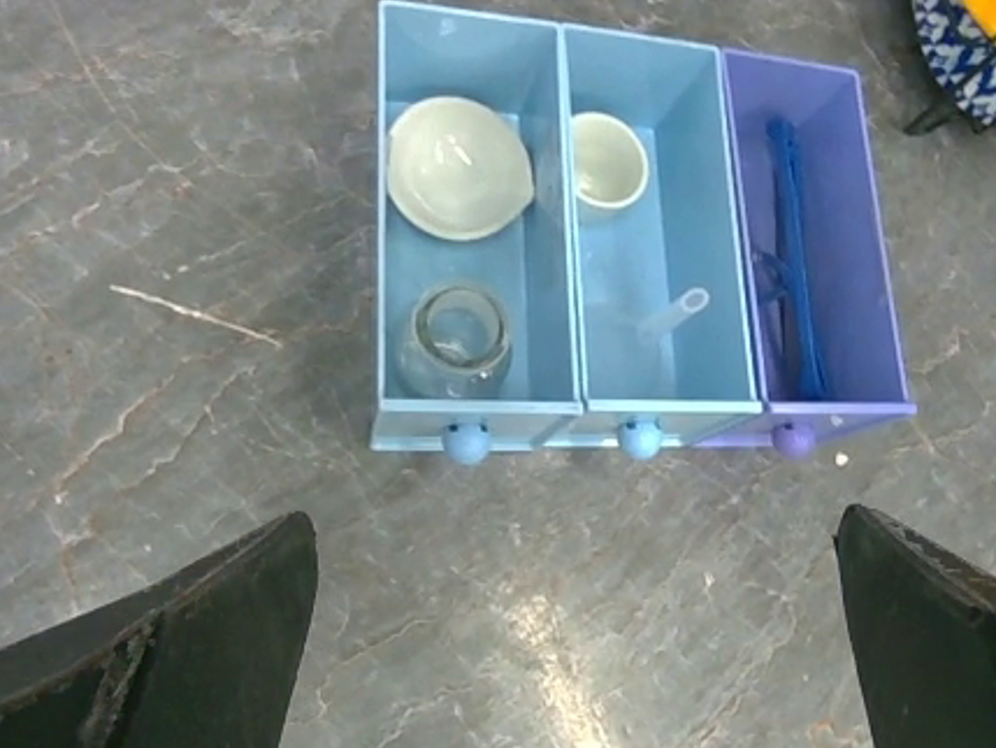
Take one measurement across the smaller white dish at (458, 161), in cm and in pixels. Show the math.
Actual size ≈ 6.4 cm
Opposite edges: (460, 98), (460, 240)
Apparent size = 240 - 98 = 142 px
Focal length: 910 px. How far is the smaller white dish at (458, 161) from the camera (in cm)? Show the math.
Depth = focal length × actual size / apparent size = 910 × 6.4 / 142 = 41.0 cm
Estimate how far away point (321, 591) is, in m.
0.366
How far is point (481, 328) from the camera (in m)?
0.337
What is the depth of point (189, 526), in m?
0.355
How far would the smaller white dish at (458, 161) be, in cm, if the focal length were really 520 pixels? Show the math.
Depth = focal length × actual size / apparent size = 520 × 6.4 / 142 = 23.4 cm
